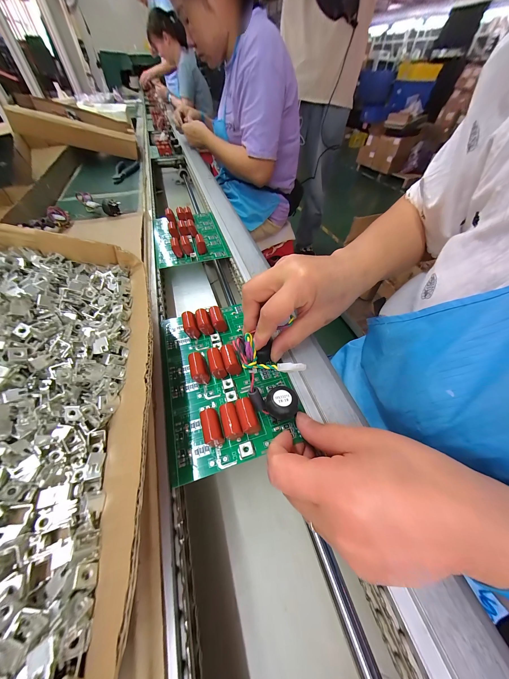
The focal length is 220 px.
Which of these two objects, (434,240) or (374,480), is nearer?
(374,480)

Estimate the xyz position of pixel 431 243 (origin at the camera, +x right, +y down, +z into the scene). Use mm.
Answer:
(227, -123, 278)

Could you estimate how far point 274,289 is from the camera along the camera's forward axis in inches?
7.60

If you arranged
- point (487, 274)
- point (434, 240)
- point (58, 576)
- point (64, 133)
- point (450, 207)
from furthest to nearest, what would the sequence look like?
point (64, 133) → point (434, 240) → point (450, 207) → point (487, 274) → point (58, 576)

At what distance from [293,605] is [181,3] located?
1319 millimetres

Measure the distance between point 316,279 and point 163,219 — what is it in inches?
16.36

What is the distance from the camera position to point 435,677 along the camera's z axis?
11.5 cm

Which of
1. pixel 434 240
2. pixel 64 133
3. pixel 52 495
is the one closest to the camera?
pixel 52 495

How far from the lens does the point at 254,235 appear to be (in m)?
0.925

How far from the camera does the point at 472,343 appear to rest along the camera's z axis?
0.516ft

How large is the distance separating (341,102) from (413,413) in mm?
1513

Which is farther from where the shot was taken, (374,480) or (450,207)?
(450,207)

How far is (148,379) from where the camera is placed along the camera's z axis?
0.155 m

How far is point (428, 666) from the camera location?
0.386 feet

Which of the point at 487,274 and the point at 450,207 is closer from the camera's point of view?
the point at 487,274

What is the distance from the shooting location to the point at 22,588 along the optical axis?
11.2cm

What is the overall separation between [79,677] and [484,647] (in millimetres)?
202

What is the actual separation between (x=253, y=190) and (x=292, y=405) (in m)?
0.933

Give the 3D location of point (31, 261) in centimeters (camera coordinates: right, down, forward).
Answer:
(-23.3, -8.1, 22.6)

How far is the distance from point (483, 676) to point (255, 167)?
961 millimetres

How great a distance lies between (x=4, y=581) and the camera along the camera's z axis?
111 mm

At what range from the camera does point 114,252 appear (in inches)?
9.72

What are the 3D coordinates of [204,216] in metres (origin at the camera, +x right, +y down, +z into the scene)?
(-0.109, -0.265, 0.466)
